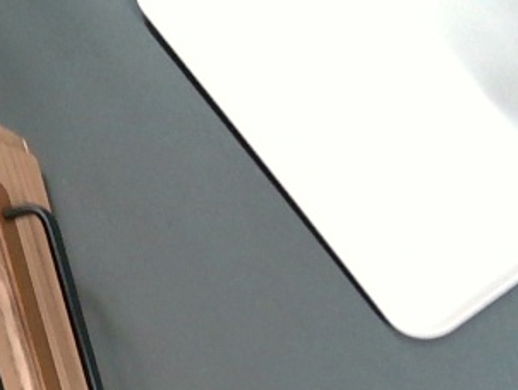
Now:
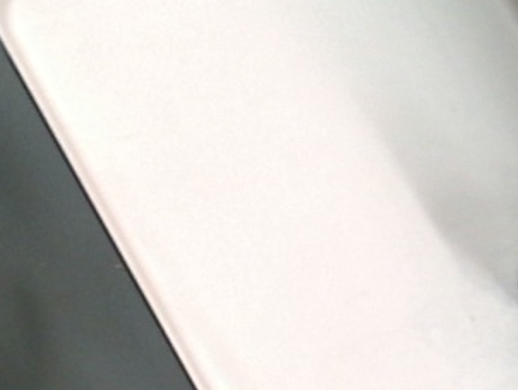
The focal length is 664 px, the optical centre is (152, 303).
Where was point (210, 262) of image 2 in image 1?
[325, 155]
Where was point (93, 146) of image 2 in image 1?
[224, 84]
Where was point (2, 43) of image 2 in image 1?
[142, 17]
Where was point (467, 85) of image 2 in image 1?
out of view
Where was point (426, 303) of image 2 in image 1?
[492, 159]
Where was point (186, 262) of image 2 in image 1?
[307, 158]
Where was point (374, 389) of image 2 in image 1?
[462, 228]
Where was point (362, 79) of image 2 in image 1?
out of view
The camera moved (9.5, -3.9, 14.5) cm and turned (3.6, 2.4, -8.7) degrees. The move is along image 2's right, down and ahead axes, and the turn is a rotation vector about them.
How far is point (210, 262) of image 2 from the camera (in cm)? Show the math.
Match in image 1: (325, 155)
Lens distortion: small
Without the rotation = (325, 155) rotated by (-3.6, -2.4, 8.7) degrees = (311, 224)
Parallax in x = 311 - 210 = 101 px
Pixels from centre = 311 - 152 = 159 px
Depth = (focal length * move right - pixels from centre * move ahead) / parallax = (664 * 9.5 - 159 * 14.5) / 101 = (6308 - 2305.5) / 101 = 4002.5 / 101 = 39.6 cm
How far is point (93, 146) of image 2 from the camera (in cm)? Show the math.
Match in image 1: (224, 84)
Lens distortion: small
Without the rotation = (224, 84) rotated by (-3.6, -2.4, 8.7) degrees = (223, 141)
Parallax in x = 223 - 93 = 130 px
Pixels from centre = 223 - 152 = 71 px
Depth = (focal length * move right - pixels from centre * move ahead) / parallax = (664 * 9.5 - 71 * 14.5) / 130 = (6308 - 1029.5) / 130 = 5278.5 / 130 = 40.6 cm
